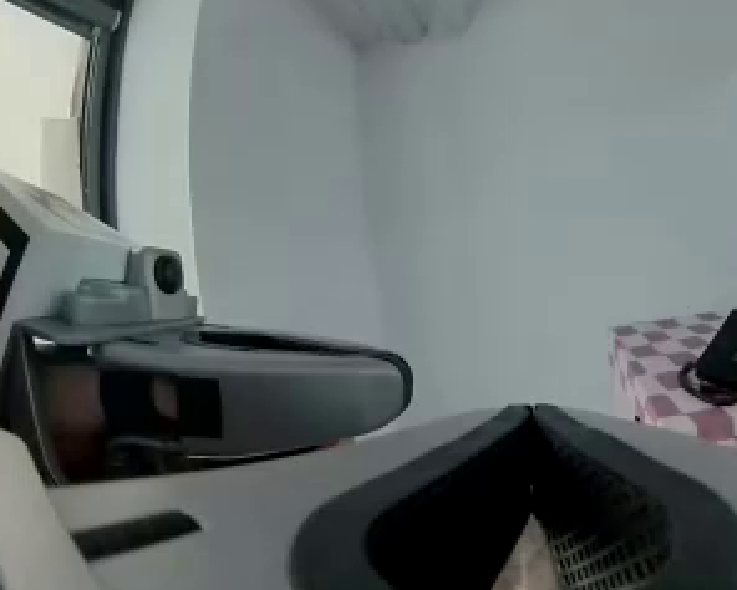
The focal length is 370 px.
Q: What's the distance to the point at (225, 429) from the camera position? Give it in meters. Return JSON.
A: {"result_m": 0.127}
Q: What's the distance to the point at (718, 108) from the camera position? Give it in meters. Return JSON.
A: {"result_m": 1.024}
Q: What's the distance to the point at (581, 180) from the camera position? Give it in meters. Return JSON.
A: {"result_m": 1.360}
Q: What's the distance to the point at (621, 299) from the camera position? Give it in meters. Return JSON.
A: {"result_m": 1.402}
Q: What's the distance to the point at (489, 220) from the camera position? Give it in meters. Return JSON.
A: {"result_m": 1.555}
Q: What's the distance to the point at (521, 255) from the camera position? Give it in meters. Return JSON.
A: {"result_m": 1.532}
